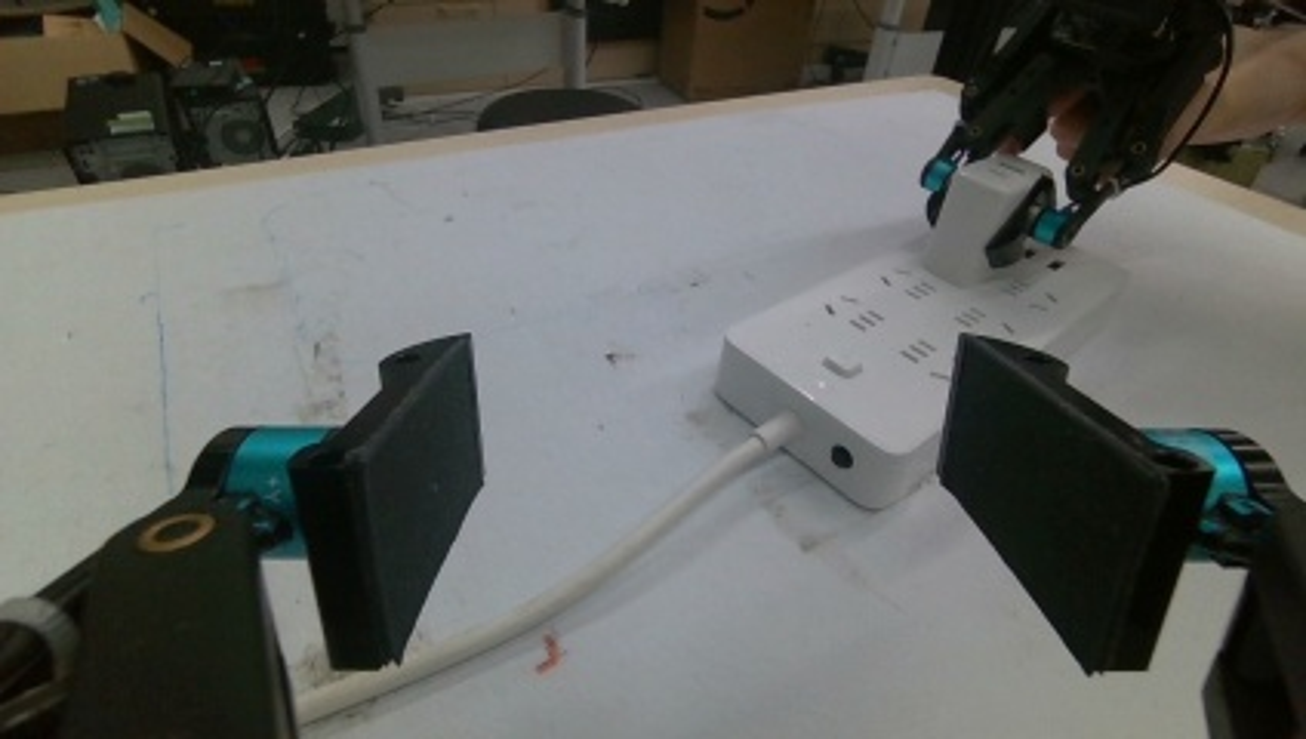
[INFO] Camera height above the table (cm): 18.9
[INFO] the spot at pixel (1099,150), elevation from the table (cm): 9.2
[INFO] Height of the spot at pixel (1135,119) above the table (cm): 10.4
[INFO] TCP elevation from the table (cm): 11.1
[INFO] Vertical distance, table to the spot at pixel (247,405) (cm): 0.0
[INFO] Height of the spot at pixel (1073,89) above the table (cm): 10.5
